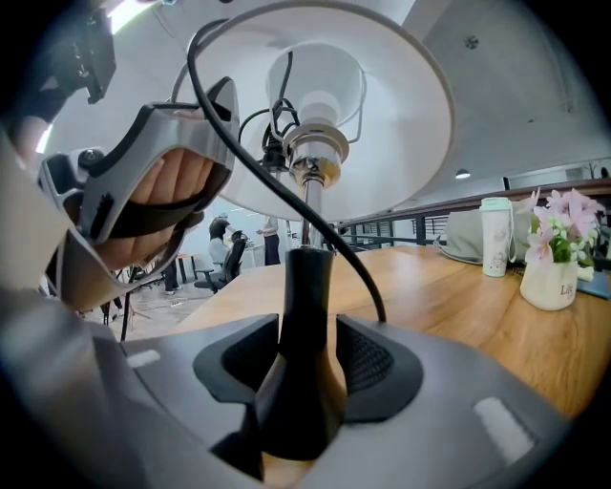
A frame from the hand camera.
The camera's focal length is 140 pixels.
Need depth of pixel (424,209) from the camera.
71.5 centimetres
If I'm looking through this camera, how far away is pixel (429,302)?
20.8 centimetres
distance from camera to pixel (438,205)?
61.0 centimetres
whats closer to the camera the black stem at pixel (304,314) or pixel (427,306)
The black stem at pixel (304,314)
